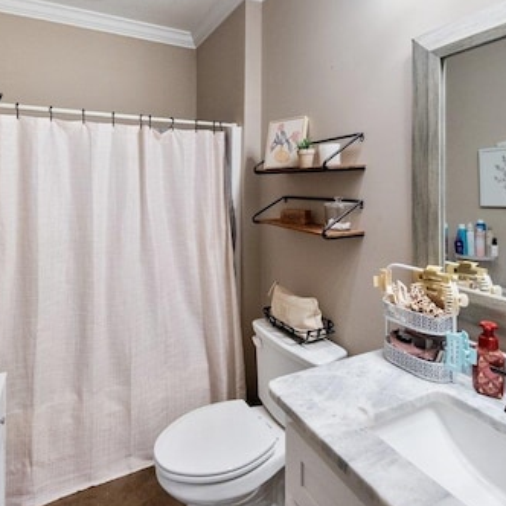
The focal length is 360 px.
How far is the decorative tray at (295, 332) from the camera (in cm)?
142.9
